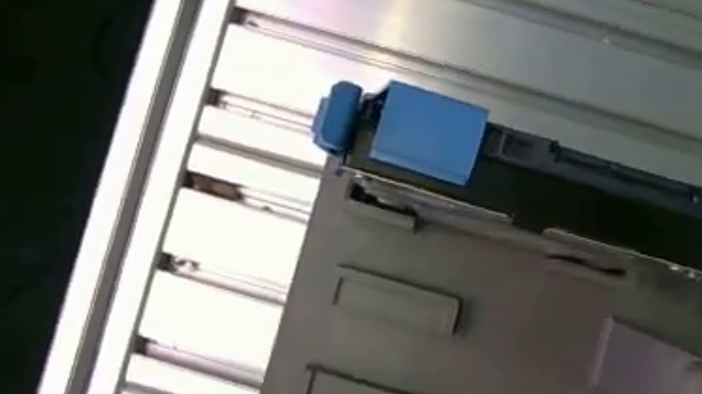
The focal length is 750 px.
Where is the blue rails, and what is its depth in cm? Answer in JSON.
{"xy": [430, 138], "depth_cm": 18.8}
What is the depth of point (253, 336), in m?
0.345
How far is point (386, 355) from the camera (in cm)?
33.5
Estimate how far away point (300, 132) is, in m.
0.349
